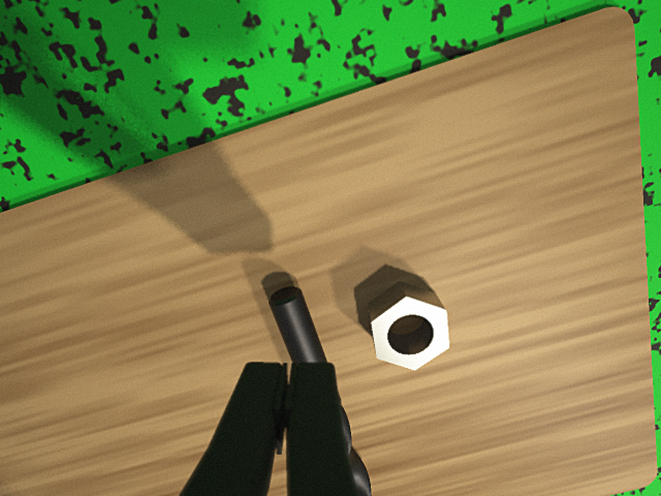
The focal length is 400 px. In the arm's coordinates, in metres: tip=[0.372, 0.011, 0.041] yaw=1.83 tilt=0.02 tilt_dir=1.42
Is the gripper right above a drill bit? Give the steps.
Drill bit: pixel (311, 349)
Where the gripper would land: (298, 311)
Error right in the image ≈ 0.004 m
Error up in the image ≈ -0.015 m
Image right, in the arm's axes = (cos(yaw), sin(yaw)) = (cos(1.83), sin(1.83)) = (-0.256, 0.967)
Image up, in the arm's axes = (-sin(yaw), cos(yaw)) = (-0.967, -0.256)
Move = error right × image right + error up × image up = 0.004 × (-0.256, 0.967) + (-0.015) × (-0.967, -0.256) = (0.013, 0.008) m
New position = tip + move = (0.372, 0.011) + (0.013, 0.008) = (0.385, 0.019) m
Distance to move = √(0.013² + 0.008²) = 0.015 m
Lined up (within 0.02 m)? 0.015 < 0.02, so yes
